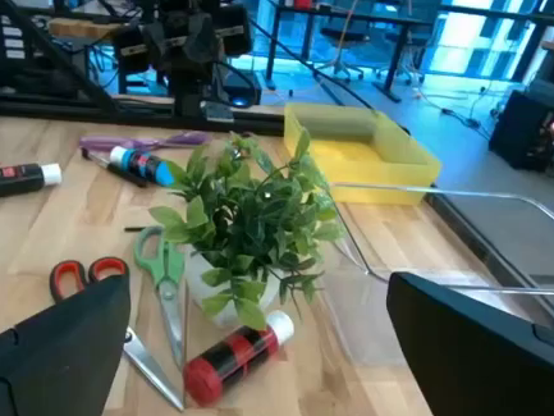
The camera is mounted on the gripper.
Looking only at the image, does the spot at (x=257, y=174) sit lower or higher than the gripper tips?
higher
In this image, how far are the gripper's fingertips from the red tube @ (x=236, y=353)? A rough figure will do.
22 centimetres
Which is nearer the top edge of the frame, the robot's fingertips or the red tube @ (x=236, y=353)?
the robot's fingertips
